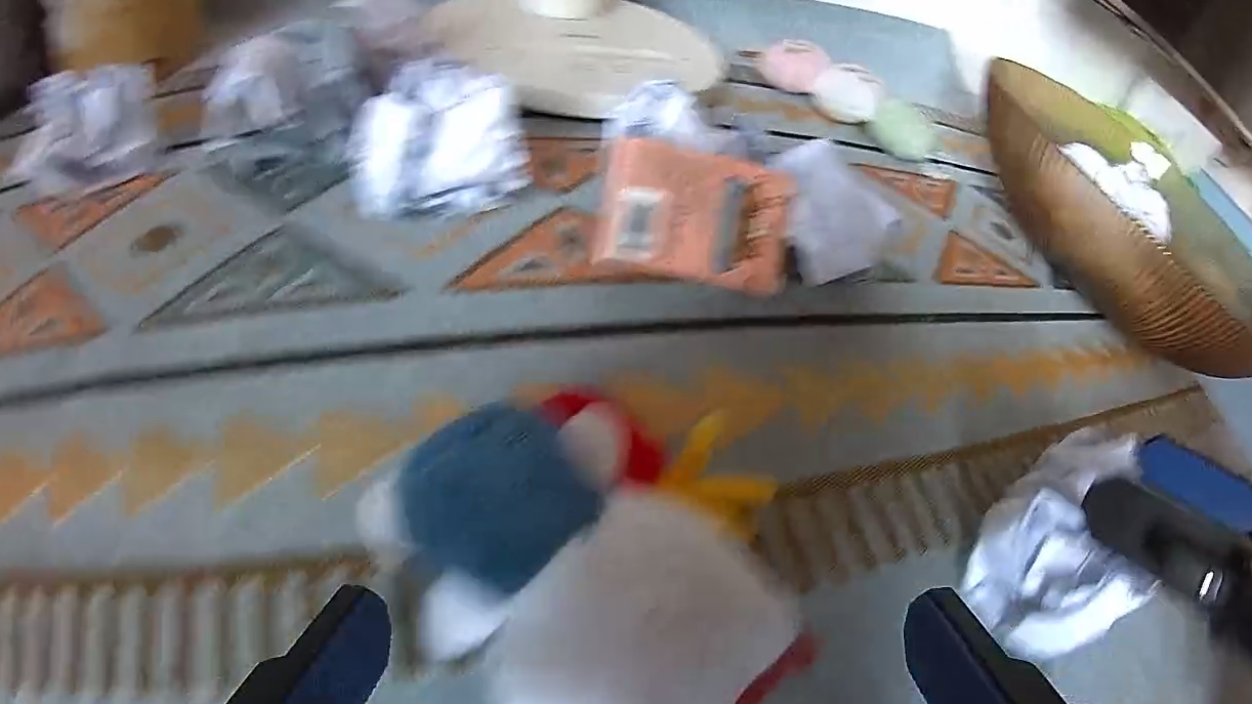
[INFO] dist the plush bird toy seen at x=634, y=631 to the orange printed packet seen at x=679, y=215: 12.8 centimetres
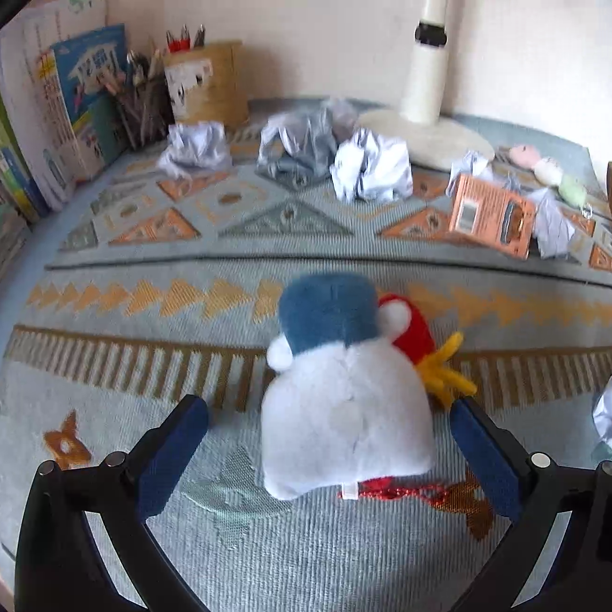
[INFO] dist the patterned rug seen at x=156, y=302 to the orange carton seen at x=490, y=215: 20.3 centimetres
